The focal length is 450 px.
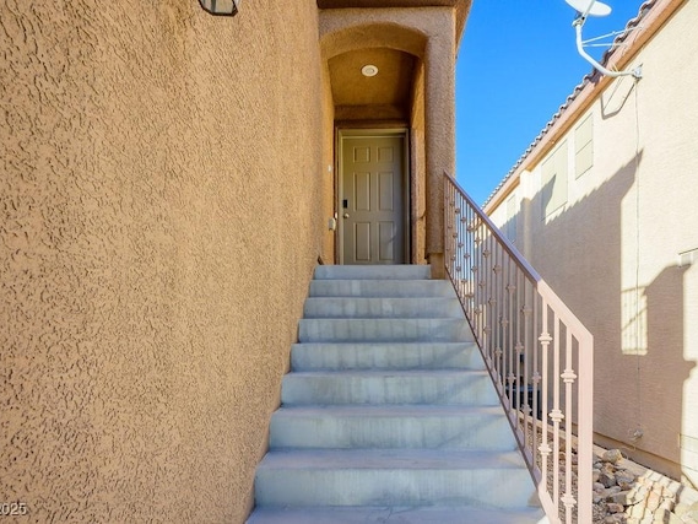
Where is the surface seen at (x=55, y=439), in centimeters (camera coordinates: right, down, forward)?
(-47, 29, 73)

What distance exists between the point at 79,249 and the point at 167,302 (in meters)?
0.36

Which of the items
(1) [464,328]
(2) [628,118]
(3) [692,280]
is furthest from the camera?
(2) [628,118]

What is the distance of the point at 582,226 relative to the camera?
5910 millimetres

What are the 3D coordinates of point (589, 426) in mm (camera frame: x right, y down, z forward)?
(834, 570, 1554)

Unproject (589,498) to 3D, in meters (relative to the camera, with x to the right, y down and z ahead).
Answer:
(0.83, 0.81, 1.54)

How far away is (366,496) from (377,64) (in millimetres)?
4754

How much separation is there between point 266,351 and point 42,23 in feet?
5.53

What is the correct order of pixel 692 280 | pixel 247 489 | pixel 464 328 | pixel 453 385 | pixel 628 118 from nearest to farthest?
1. pixel 247 489
2. pixel 453 385
3. pixel 464 328
4. pixel 692 280
5. pixel 628 118

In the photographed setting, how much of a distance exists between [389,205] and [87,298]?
233 inches

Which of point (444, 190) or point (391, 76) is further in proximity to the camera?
point (391, 76)

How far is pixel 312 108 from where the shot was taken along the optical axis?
3793 mm

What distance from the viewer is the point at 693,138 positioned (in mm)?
3713

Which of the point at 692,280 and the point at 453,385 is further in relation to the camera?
the point at 692,280

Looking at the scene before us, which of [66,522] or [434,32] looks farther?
[434,32]

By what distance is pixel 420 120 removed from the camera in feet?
20.3

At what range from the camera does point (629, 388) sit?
14.9 feet

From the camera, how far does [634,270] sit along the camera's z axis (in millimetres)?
4598

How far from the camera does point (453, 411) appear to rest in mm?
2318

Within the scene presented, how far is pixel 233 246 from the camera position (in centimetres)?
162

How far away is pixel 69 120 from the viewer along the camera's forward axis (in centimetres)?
75

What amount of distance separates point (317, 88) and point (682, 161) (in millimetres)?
3261

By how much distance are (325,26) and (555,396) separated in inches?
145
